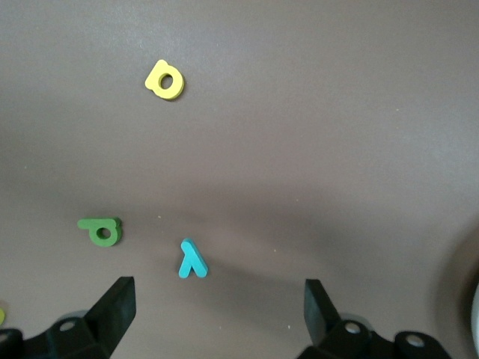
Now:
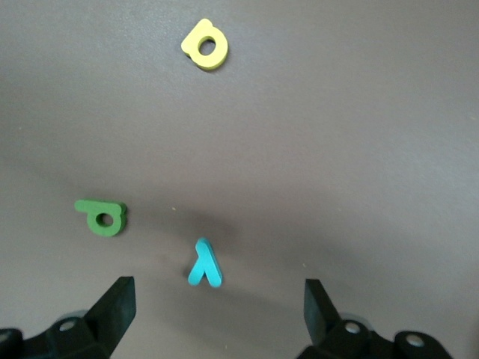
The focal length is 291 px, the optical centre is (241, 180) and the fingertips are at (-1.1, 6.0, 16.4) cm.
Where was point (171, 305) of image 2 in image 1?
[168, 297]
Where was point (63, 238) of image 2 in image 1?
[71, 253]
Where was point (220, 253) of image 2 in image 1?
[203, 249]
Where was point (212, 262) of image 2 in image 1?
[197, 258]
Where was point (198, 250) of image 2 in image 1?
[184, 249]
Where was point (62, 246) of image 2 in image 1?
[71, 259]
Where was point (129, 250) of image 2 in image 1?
[127, 255]
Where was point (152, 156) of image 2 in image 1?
[135, 176]
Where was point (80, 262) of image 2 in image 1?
[87, 270]
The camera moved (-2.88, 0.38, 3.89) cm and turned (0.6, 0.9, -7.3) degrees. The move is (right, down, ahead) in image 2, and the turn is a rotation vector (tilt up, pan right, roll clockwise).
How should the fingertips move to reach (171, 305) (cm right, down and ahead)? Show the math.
Same point in image 1: (168, 297)
Lens distortion: small
Corrected for the turn = (168, 297) rotated by (-0.6, -0.9, 7.3) degrees = (148, 290)
Parallax in x = 148 - 171 = -23 px
Pixels from centre = 148 - 241 = -93 px
Depth = (focal length × move right - pixels from centre × move ahead) / parallax = (291 × (-2.88) - (-93) × 3.89) / (-23) = (-838.08 - (-361.77)) / (-23) = -476.31 / (-23) = 20.7 cm
Right of the camera = (x - centre x) × depth / focal length = (171 - 241) × 20.7 / 291 = -5.0 cm
Down from the camera = (y - centre y) × depth / focal length = (305 - 180) × 20.7 / 291 = 8.9 cm
From the fingertips = (right, down, depth) - fingertips = (-5.0, 8.9, 20.7) - (-1.1, 6.0, 16.4) = (-3.9, 2.9, 4.3) cm
Between the fingers? no
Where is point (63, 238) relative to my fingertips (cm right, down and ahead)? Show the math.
Same point in image 1: (71, 253)
Lens distortion: small
Corrected for the turn = (71, 253) rotated by (-0.6, -0.9, 7.3) degrees = (56, 234)
Parallax in x = 56 - 63 = -7 px, too small to triangulate
Estimated depth ≈ 20.6 cm
Right of the camera = (x - centre x) × depth / focal length = (63 - 241) × 20.6 / 291 = -12.6 cm
Down from the camera = (y - centre y) × depth / focal length = (238 - 180) × 20.6 / 291 = 4.1 cm
From the fingertips = (right, down, depth) - fingertips = (-12.6, 4.1, 20.6) - (-1.1, 6.0, 16.4) = (-11.5, -1.9, 4.2) cm
Between the fingers? no
